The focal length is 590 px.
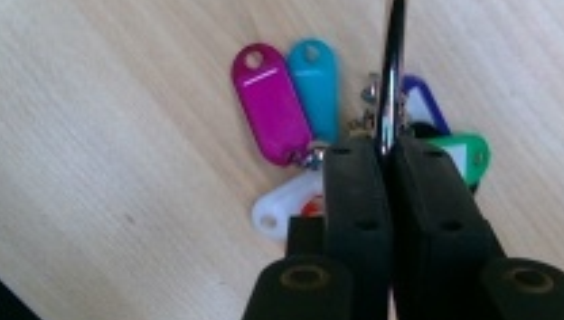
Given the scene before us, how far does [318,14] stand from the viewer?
0.745 ft

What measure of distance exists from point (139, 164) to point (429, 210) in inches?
6.61

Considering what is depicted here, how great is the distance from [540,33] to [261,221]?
13.8cm

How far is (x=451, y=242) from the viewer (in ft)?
0.250

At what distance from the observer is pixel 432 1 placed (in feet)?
0.752

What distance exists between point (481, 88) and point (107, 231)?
0.529ft

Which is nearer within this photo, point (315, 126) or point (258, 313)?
point (258, 313)

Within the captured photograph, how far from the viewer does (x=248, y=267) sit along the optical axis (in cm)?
24.5

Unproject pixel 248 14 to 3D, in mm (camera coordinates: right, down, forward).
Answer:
(-12, -55, 225)

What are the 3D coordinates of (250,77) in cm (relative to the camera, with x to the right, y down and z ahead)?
(-1.1, -3.0, 22.0)

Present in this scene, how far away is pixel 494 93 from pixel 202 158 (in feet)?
0.402

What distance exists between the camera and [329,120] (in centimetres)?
22.7

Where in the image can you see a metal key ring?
(397,31)

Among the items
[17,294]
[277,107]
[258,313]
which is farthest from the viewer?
[17,294]

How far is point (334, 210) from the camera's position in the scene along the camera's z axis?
0.085 metres

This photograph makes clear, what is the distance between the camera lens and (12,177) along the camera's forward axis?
9.08 inches

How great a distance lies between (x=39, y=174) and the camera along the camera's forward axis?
0.758ft

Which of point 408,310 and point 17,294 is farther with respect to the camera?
point 17,294
